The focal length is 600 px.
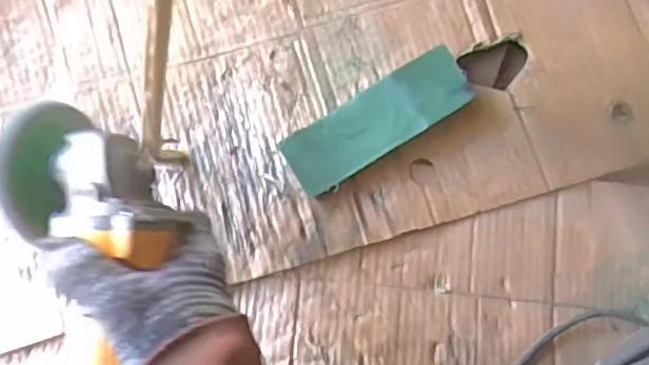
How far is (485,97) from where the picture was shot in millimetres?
532

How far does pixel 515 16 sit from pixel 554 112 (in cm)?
9.6

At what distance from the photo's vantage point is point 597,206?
0.514 m

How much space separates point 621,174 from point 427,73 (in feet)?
0.630

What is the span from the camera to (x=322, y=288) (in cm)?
52.0

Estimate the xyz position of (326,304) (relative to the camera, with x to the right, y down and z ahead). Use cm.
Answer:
(0.1, 10.5, 51.7)

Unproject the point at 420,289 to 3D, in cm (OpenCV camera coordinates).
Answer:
(8.3, 9.2, 51.5)

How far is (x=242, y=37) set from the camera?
0.554 m

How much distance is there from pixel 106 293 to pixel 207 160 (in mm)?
229

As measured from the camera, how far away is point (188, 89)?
1.806ft

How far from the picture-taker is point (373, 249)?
0.523 metres

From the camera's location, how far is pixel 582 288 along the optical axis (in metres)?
0.513

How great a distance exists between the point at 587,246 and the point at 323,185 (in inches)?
9.17

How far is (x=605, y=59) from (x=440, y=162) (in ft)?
0.564

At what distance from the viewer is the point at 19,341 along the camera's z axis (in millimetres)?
509

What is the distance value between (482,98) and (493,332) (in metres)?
0.203

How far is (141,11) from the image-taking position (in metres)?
0.557

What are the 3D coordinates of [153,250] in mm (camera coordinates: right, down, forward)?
(-104, 41, 364)

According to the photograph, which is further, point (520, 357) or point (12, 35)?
point (12, 35)
